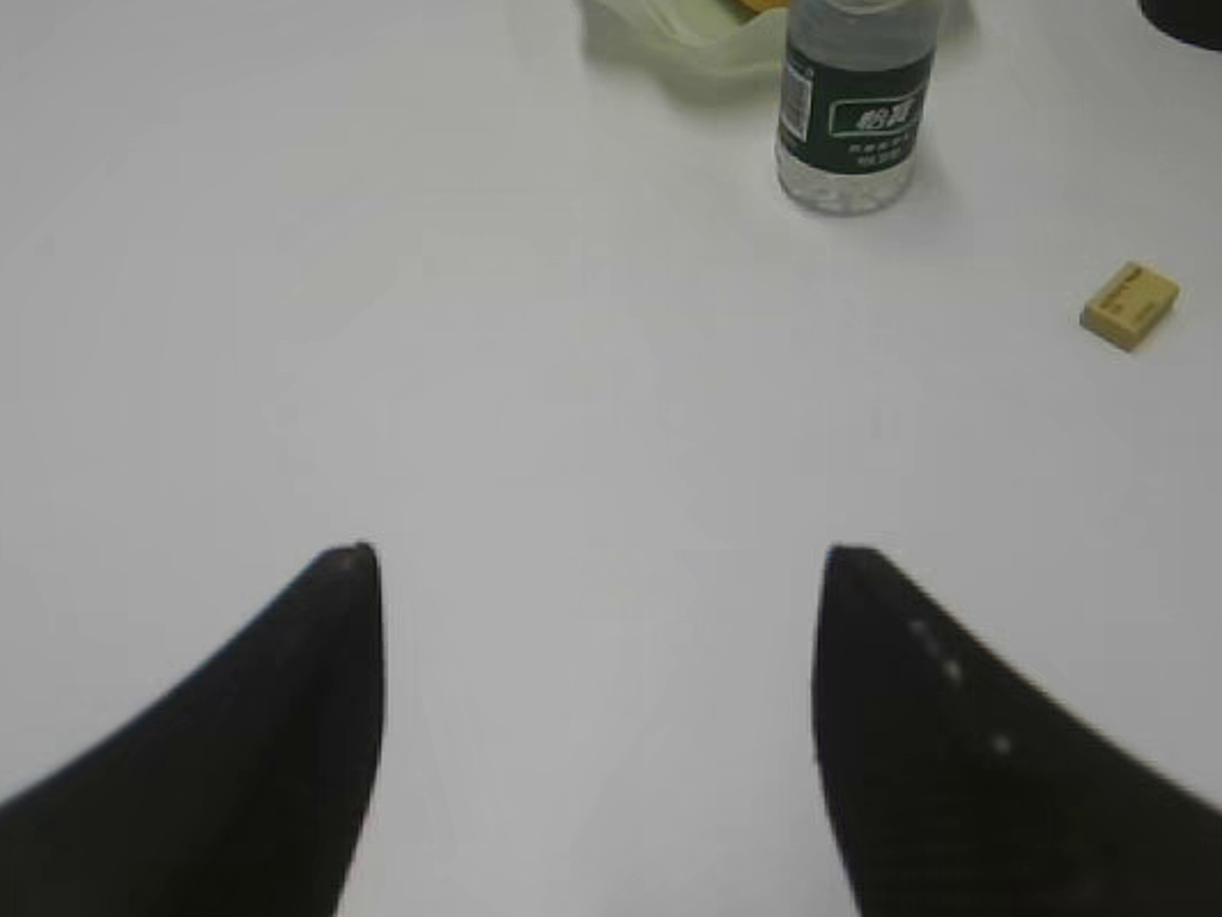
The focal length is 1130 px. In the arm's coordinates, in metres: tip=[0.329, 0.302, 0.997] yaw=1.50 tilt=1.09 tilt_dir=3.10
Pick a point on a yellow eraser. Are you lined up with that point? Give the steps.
Yellow eraser: pixel (1138, 295)
Where the gripper would land, going straight down: below the picture
Gap right in the picture ≈ 0.198 m
Gap up in the picture ≈ 0.242 m
Picture right, in the arm's axes = (cos(yaw), sin(yaw)) = (cos(1.50), sin(1.50)) = (0.071, 0.997)
Picture up, in the arm's axes = (-sin(yaw), cos(yaw)) = (-0.997, 0.071)
Move = gap right × picture right + gap up × picture up = 0.198 × (0.071, 0.997) + 0.242 × (-0.997, 0.071) = (-0.227, 0.215) m
Goal = tip + move = (0.329, 0.302) + (-0.227, 0.215) = (0.102, 0.517) m
Length of the move = √((-0.227)² + 0.215²) = 0.313 m
Lined up (within 0.02 m)? 0.313 ≥ 0.02, so no
